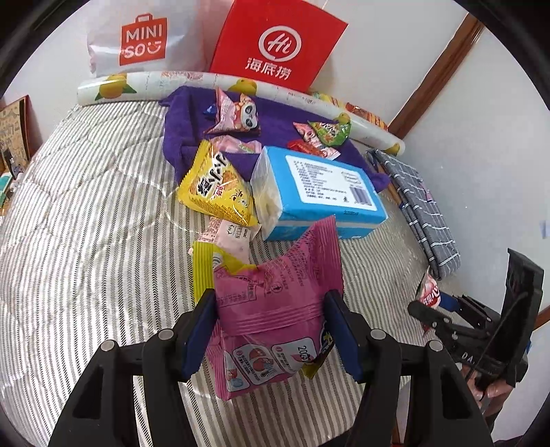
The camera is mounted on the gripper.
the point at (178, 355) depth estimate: 65 mm
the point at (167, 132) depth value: 198 mm
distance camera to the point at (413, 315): 176 mm
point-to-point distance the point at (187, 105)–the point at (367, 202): 278 mm
